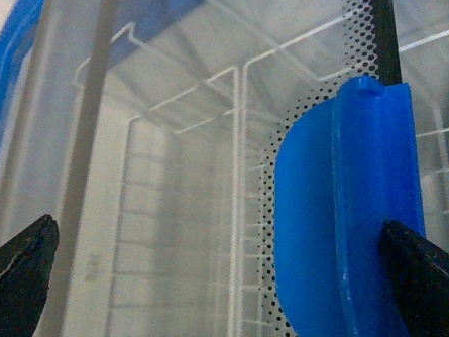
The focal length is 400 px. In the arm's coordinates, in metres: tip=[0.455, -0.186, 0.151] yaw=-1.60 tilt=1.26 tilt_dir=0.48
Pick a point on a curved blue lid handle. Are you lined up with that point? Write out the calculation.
Curved blue lid handle: at (333, 235)
Going straight down, the gripper lands at: (289, 248)
Error right in the image ~ 0.015 m
Error up in the image ~ 0.000 m
Image right, in the arm's axes = (cos(yaw), sin(yaw)) = (cos(-1.60), sin(-1.60)) = (-0.029, -1.000)
Image up, in the arm's axes = (-sin(yaw), cos(yaw)) = (1.000, -0.029)
Move = error right * image right + error up * image up = 0.015 * (-0.029, -1.000) + 0.000 * (1.000, -0.029) = (0.000, -0.015) m
Goal = tip + move = (0.455, -0.186) + (0.000, -0.015) = (0.455, -0.201) m
Distance to move = sqrt(0.000**2 + (-0.015)**2) = 0.015 m
Lined up (within 0.02 m)? 0.015 < 0.02, so yes
